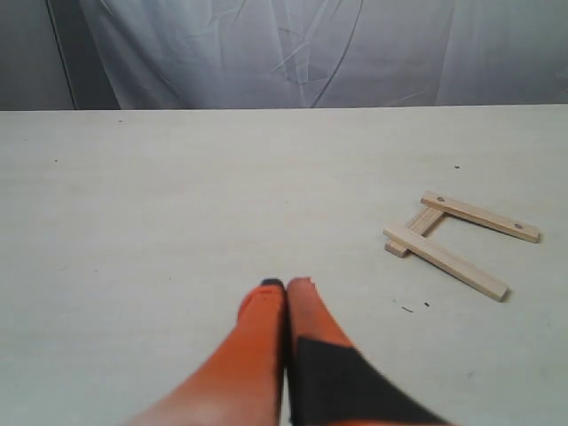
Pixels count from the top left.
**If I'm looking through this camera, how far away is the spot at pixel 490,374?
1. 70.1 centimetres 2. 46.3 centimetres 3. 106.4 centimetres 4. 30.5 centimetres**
4.

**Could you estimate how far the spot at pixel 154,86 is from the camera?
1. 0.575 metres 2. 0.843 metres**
2.

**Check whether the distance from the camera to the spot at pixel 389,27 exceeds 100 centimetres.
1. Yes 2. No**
2.

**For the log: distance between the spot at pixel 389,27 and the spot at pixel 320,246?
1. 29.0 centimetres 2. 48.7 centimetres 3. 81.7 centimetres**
2.

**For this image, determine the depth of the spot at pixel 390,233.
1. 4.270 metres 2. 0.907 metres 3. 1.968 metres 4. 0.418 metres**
4.

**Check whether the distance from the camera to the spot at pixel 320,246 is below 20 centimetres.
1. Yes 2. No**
2.

